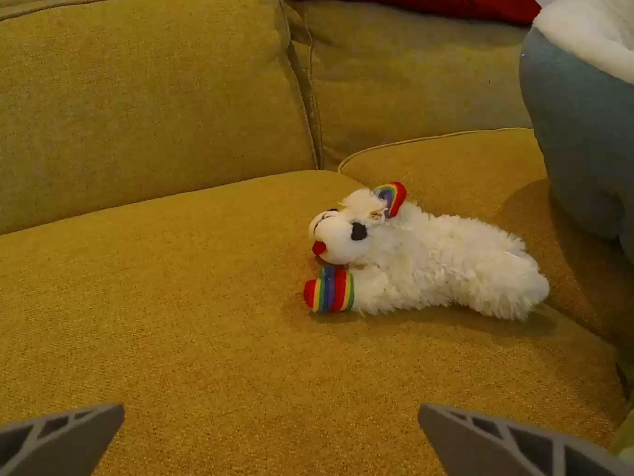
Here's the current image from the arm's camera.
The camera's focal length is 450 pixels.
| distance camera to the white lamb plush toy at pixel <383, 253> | 0.286 m |
